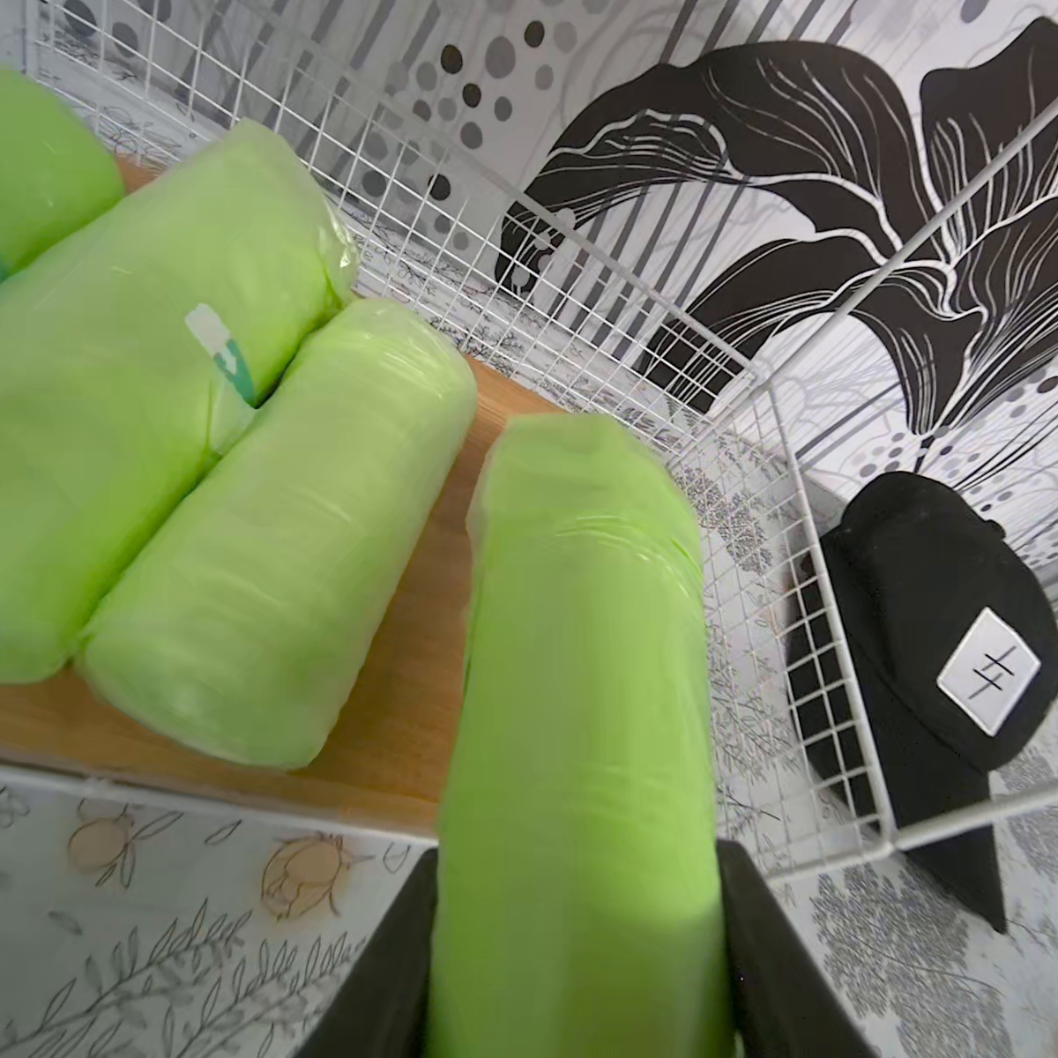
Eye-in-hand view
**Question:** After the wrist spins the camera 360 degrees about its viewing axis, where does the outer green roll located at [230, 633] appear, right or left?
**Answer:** Left.

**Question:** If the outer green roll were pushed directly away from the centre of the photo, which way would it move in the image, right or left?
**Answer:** Left.

